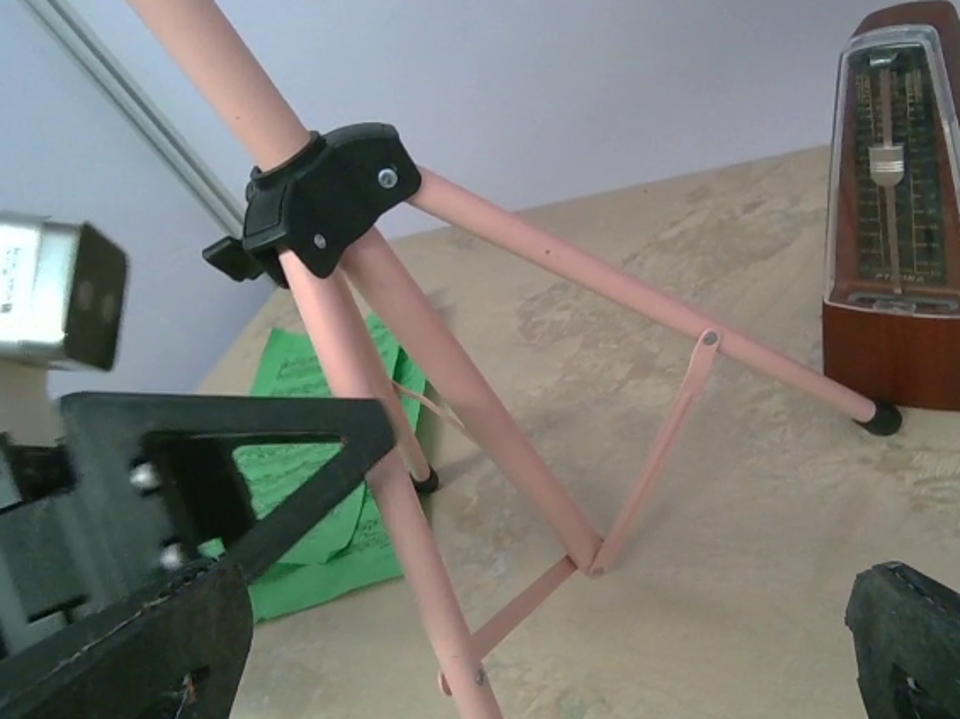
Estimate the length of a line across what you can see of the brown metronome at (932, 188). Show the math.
True size ≈ 20.4 cm
Edge pixels: (920, 406), (943, 3)
Size in the image = sqrt((943 - 920)^2 + (406 - 3)^2) = 404 px
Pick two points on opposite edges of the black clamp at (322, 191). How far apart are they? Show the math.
True size ≈ 7.2 cm
Edge pixels: (232, 278), (391, 126)
Size in the image = sqrt((391 - 232)^2 + (278 - 126)^2) = 220 px
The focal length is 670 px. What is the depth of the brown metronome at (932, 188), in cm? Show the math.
Depth = focal length * true size / size in the image = 670 * 20.4 / 404 = 33.8 cm
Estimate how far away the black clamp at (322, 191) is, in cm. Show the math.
Depth = focal length * true size / size in the image = 670 * 7.2 / 220 = 21.9 cm
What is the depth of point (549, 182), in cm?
72.1
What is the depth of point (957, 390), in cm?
35.4
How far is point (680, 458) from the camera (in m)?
0.426
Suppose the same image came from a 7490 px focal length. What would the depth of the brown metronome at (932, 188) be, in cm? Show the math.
Depth = focal length * true size / size in the image = 7490 * 20.4 / 404 = 378.2 cm
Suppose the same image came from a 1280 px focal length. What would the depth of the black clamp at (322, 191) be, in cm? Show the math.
Depth = focal length * true size / size in the image = 1280 * 7.2 / 220 = 41.9 cm
